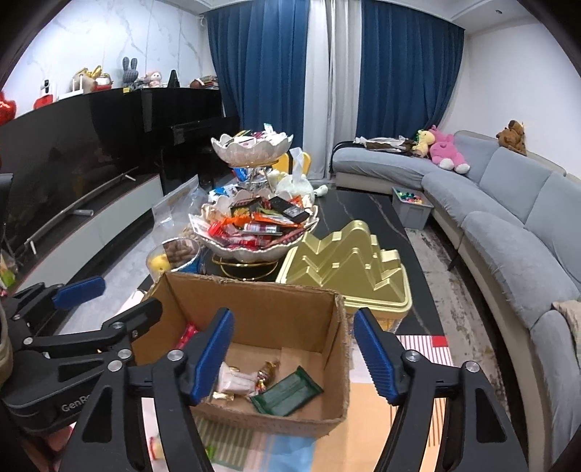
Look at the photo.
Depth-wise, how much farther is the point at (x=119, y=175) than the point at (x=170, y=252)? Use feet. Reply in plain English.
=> The distance from the camera to the point at (x=119, y=175) exceeds that to the point at (x=170, y=252) by 2.9 feet.
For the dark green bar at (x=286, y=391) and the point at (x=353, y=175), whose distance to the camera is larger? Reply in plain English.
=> Between the dark green bar at (x=286, y=391) and the point at (x=353, y=175), the one lying at greater depth is the point at (x=353, y=175).
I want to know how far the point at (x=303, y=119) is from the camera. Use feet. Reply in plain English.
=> The depth of the point at (x=303, y=119) is 6.9 feet.
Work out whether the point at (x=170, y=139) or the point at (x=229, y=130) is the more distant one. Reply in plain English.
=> Comparing the point at (x=170, y=139) with the point at (x=229, y=130), the object at greater depth is the point at (x=229, y=130).
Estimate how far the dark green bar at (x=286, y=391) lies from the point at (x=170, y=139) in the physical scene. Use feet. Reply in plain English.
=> The 3D distance between the point at (x=170, y=139) and the dark green bar at (x=286, y=391) comes to 5.5 feet.
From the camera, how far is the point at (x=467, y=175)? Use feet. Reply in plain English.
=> The range from the camera to the point at (x=467, y=175) is 5.0 feet.
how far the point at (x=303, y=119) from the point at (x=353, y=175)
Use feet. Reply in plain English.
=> From the point at (x=303, y=119) to the point at (x=353, y=175) it is 3.2 feet.
